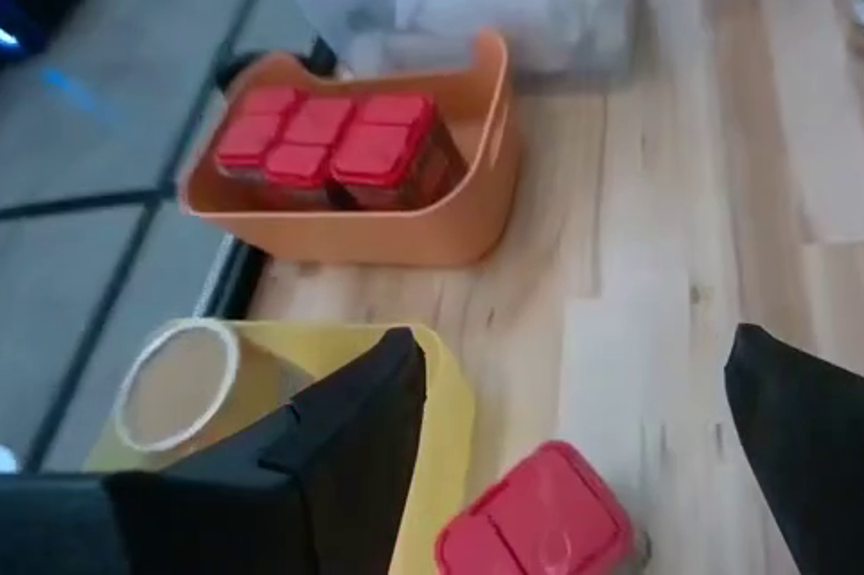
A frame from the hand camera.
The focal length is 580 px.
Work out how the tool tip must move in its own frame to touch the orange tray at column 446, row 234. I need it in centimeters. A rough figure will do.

left by 5, down by 5, forward by 23

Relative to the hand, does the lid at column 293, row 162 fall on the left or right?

left

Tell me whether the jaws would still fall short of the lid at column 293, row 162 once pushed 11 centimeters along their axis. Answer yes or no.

Yes

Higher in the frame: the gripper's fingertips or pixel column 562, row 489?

The gripper's fingertips

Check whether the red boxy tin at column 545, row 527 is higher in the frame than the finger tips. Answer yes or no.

No

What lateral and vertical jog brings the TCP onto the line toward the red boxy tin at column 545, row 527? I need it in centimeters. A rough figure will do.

left by 0, down by 11

